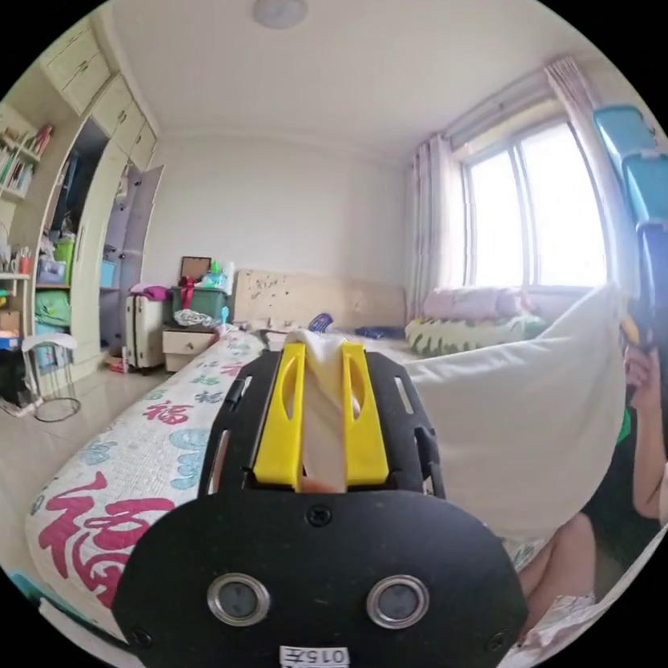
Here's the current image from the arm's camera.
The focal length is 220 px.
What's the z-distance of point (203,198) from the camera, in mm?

Estimated at 2311 mm.

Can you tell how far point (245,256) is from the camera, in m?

About 2.607 m.

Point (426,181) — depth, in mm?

Point (426,181) sits about 2491 mm away.

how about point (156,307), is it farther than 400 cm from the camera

no

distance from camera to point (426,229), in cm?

257.8 cm, roughly.

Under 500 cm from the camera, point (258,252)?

yes

